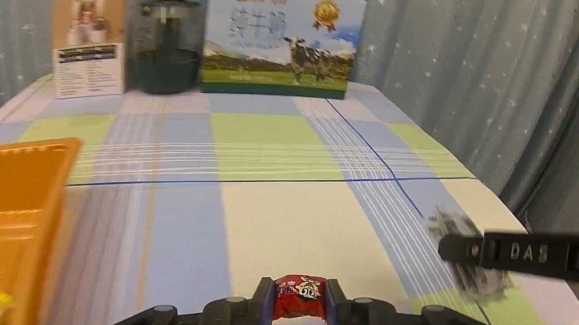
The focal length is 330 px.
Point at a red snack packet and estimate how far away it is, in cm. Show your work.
Location: (300, 293)
Edge pixels: (299, 316), (300, 275)
Size in pixels = sqrt((300 - 299)^2 + (316 - 275)^2) = 41 px
Actual size ≈ 1.8 cm
Depth = focal length * actual size / size in pixels = 330 * 1.8 / 41 = 14.5 cm
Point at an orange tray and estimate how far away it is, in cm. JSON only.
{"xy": [20, 177], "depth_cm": 23.0}
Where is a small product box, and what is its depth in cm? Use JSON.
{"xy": [91, 20], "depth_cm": 38.8}
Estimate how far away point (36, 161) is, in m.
0.232
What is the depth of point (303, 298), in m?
0.136
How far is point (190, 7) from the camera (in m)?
0.445
